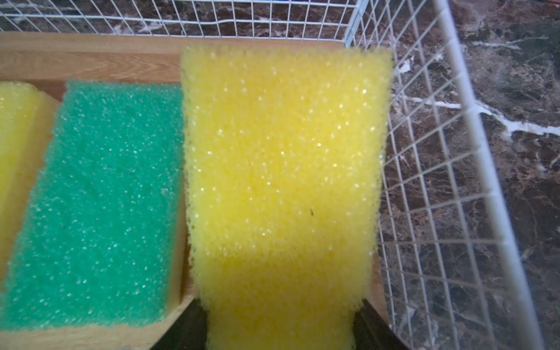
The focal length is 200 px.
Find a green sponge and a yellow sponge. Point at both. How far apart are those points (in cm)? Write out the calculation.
Green sponge: at (90, 265), depth ≈ 8.9 cm
Yellow sponge: at (284, 113), depth ≈ 6.0 cm
Difference in the image plane ≈ 10.3 cm
Depth difference = 8.9 - 6.0 = 2.9 cm
Total distance = √(difference in the image plane² + depth difference²) = √(10.3² + 2.9²) = 10.7 cm
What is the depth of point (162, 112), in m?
0.111
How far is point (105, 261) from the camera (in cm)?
9.0
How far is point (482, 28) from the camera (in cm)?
19.1
